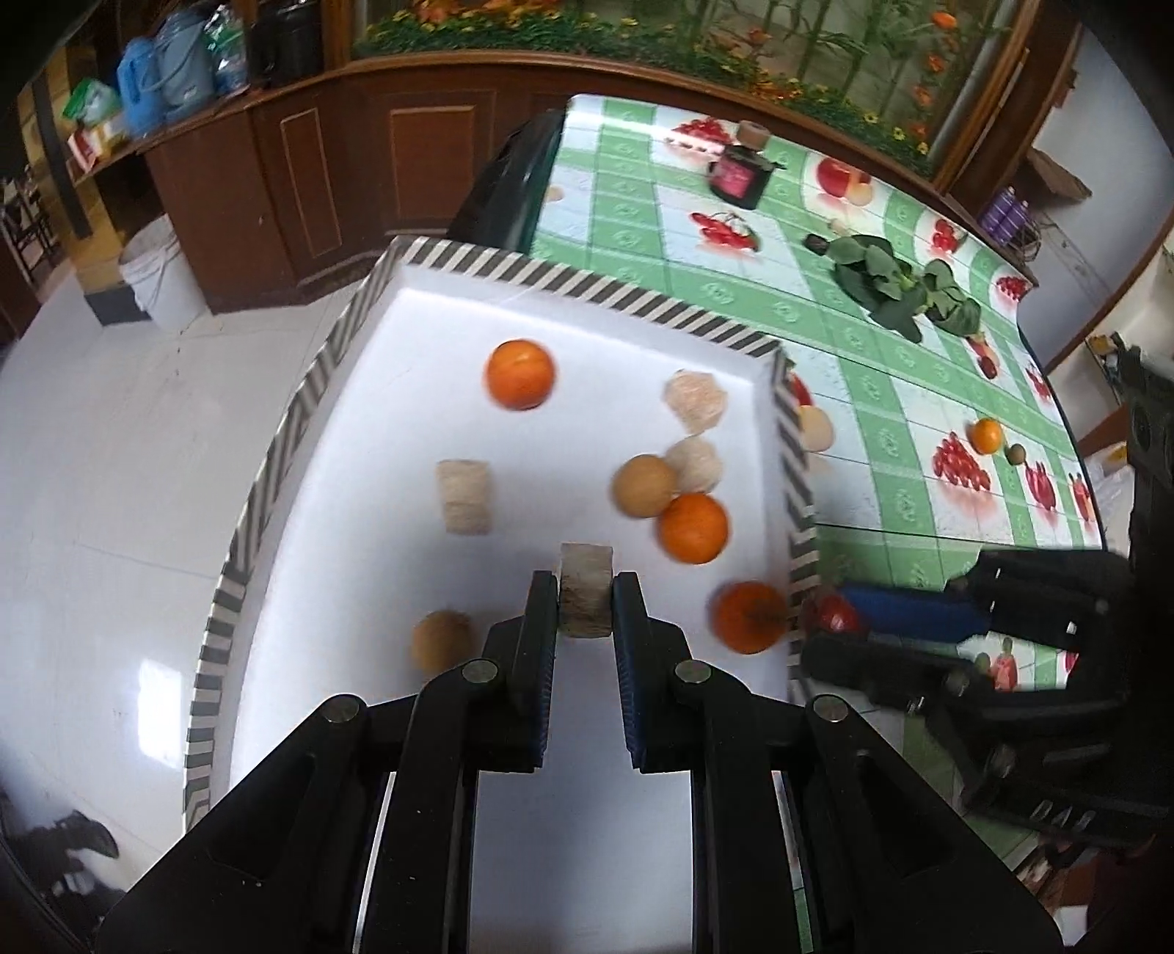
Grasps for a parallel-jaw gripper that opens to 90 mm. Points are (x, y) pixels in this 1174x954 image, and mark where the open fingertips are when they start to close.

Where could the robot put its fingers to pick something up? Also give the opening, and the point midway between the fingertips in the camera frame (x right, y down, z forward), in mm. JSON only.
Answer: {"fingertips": [[628, 379], [748, 423]], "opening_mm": 72, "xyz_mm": [59, -42, 235]}

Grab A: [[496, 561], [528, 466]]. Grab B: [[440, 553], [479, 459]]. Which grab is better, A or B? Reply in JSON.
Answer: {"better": "B", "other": "slips"}

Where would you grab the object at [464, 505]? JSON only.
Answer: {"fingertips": [[412, 509], [512, 505]]}

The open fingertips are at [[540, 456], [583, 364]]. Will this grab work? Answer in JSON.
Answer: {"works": false, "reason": "slips"}

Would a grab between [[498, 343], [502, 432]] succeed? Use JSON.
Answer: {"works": true}

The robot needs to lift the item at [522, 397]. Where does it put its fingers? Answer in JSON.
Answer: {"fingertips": [[508, 335], [530, 445]]}

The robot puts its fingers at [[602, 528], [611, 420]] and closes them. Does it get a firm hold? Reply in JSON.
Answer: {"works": false, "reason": "slips"}

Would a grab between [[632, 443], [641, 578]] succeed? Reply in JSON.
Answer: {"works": true}

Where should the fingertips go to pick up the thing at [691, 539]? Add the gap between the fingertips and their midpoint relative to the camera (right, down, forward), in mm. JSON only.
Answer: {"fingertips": [[598, 465], [729, 563]], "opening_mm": 75, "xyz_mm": [37, 16, 200]}

